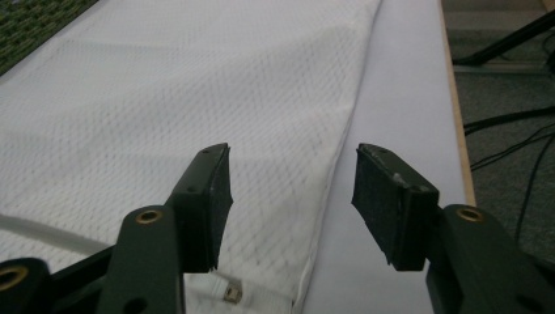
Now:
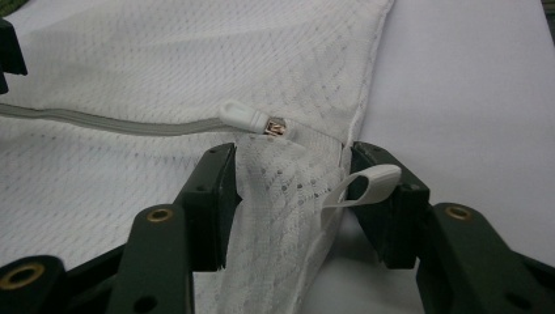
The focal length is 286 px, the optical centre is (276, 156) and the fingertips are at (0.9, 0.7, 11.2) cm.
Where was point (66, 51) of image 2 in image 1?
[40, 156]
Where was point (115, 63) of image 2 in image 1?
[90, 169]
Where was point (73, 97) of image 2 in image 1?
[45, 209]
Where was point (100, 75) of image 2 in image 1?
[73, 180]
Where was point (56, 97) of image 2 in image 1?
[28, 205]
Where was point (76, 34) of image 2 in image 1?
[52, 139]
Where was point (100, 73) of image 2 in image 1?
[73, 179]
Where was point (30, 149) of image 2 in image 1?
out of view
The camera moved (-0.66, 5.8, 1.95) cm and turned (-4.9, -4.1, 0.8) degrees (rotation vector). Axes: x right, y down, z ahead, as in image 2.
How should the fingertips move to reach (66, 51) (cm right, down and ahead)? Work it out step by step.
In image 1: (40, 156)
Lens distortion: small
Without the rotation = (40, 156) rotated by (4.9, 4.1, -0.8) degrees = (72, 135)
Disparity in y = 135 − 51 = 84 px
Pixels from centre = 135 − 156 = -21 px
Depth = (focal length × move down − pixels from centre × move ahead) ÷ disparity = (286 × 5.8 − (-21) × 1.95) ÷ 84 = (1658.8 − (-40.95)) ÷ 84 = 1699.75 ÷ 84 = 20.2 cm
Right of the camera ≈ -15.1 cm
Down from the camera ≈ -7.5 cm
Offset = (right, down, depth) − fingertips = (-15.1, -7.5, 20.2) − (0.9, 0.7, 11.2) = (-16.0, -8.2, 9.0) cm
Would the fingertips close on that exact spot? no
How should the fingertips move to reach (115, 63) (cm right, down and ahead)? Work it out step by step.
In image 1: (90, 169)
Lens distortion: small
Without the rotation = (90, 169) rotated by (4.9, 4.1, -0.8) degrees = (118, 147)
Disparity in y = 147 − 63 = 84 px
Pixels from centre = 147 − 156 = -9 px
Depth = (focal length × move down − pixels from centre × move ahead) ÷ disparity = (286 × 5.8 − (-9) × 1.95) ÷ 84 = (1658.8 − (-17.55)) ÷ 84 = 1676.35 ÷ 84 = 20.0 cm
Right of the camera ≈ -11.4 cm
Down from the camera ≈ -6.6 cm
Offset = (right, down, depth) − fingertips = (-11.4, -6.6, 20.0) − (0.9, 0.7, 11.2) = (-12.3, -7.3, 8.8) cm
Would the fingertips close on that exact spot? no
